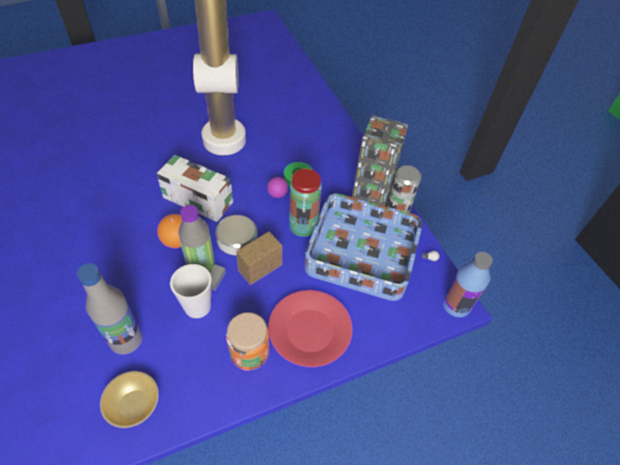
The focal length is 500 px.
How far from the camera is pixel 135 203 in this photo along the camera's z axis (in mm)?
1113

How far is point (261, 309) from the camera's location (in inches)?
38.19

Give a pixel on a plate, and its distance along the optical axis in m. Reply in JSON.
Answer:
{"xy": [310, 328], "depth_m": 0.947}

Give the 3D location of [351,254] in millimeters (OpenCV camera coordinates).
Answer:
(88, 46, 1056)

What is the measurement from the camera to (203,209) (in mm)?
1081

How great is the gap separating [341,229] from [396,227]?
4.82 inches

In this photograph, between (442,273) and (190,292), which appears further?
(442,273)

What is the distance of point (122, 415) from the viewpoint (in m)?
0.833

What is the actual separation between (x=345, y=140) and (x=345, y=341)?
21.87 inches

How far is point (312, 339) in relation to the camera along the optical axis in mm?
934

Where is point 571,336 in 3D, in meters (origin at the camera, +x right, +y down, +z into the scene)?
(0.969, 0.384, 1.859)

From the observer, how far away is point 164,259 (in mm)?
1029

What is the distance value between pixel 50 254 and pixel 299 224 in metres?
0.515

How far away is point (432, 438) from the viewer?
161.3 cm

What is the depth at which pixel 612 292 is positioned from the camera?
6.512 feet

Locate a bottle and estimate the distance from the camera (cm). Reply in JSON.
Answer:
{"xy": [468, 285], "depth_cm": 89.5}

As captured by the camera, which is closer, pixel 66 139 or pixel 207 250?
pixel 207 250

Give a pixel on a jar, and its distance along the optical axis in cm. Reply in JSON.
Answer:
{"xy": [248, 341], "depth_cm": 82.8}

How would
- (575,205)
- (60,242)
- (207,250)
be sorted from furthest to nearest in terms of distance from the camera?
(575,205) → (60,242) → (207,250)

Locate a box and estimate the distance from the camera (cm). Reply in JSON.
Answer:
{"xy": [259, 258], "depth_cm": 95.6}

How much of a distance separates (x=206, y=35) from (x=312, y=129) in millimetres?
377
